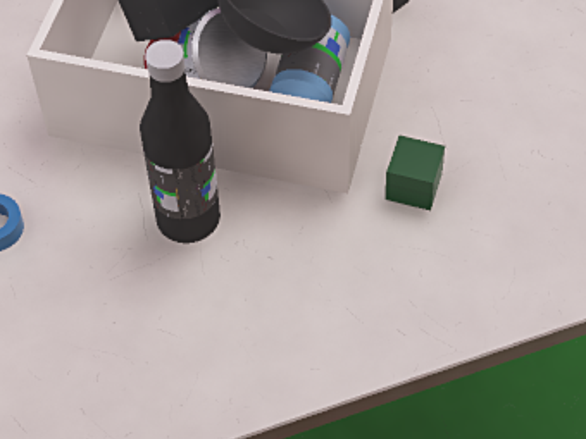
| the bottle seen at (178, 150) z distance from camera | 3.7ft |
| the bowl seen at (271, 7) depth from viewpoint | 4.3ft |
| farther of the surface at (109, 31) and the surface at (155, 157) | the surface at (109, 31) |
